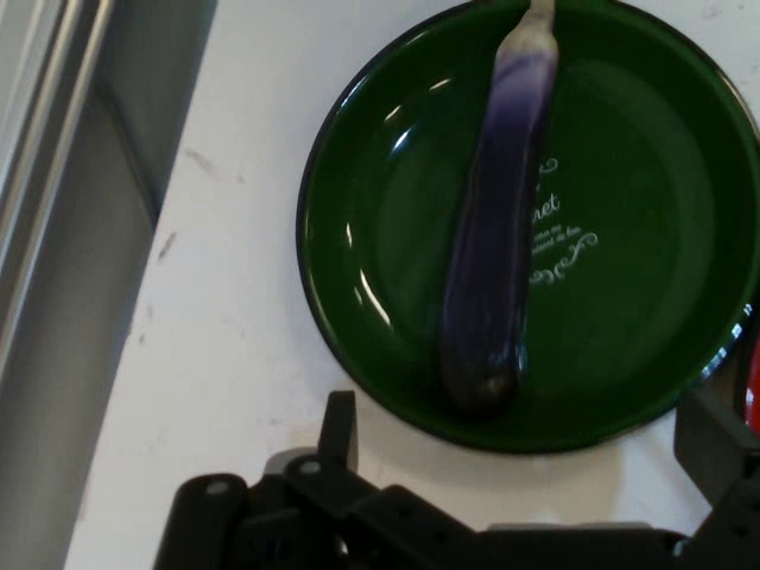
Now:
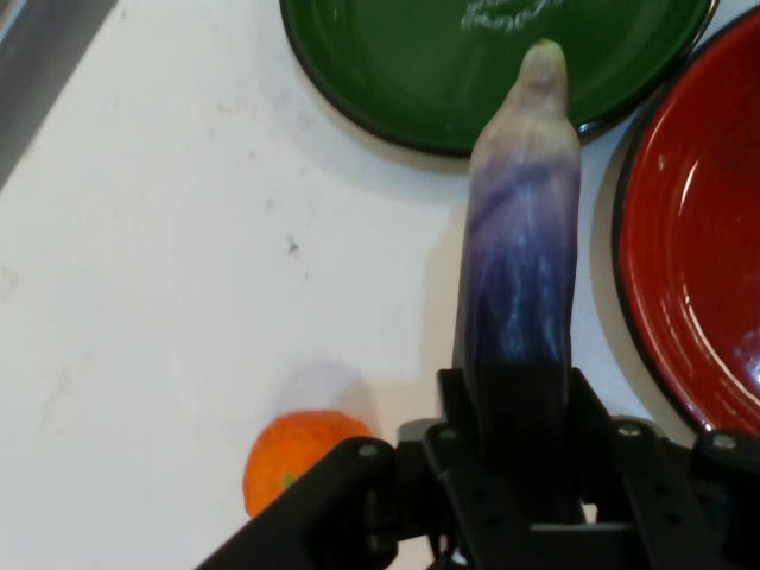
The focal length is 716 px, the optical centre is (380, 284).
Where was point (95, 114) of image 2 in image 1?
[149, 446]
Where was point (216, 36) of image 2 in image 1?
[253, 336]
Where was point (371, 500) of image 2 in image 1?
moved
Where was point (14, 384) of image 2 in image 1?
out of view
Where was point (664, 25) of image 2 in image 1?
[720, 246]
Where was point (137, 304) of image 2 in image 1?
out of view
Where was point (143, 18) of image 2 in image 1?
[170, 333]
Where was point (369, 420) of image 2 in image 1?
out of view
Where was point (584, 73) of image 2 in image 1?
[650, 306]
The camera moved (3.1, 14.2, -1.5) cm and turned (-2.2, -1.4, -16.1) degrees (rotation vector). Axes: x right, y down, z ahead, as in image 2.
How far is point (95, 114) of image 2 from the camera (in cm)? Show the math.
Match in image 1: (149, 446)
Lens distortion: small
With the camera's turn undone = (149, 446) rotated by (2.2, 1.4, 16.1) degrees = (138, 350)
Disparity in y = 350 - 114 = 236 px
Pixels from centre = 350 - 284 = 66 px
Depth = (focal length * move down - pixels from centre * move ahead) / disparity = (716 * 14.2 - 66 * (-1.5)) / 236 = (10167.2 - (-99)) / 236 = 10266.2 / 236 = 43.5 cm
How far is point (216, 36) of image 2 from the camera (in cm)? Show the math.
Match in image 1: (253, 336)
Lens distortion: small
With the camera's turn undone = (253, 336) rotated by (2.2, 1.4, 16.1) degrees = (265, 274)
Disparity in y = 274 - 36 = 238 px
Pixels from centre = 274 - 284 = -10 px
Depth = (focal length * move down - pixels from centre * move ahead) / disparity = (716 * 14.2 - (-10) * (-1.5)) / 238 = (10167.2 - 15) / 238 = 10152.2 / 238 = 42.7 cm
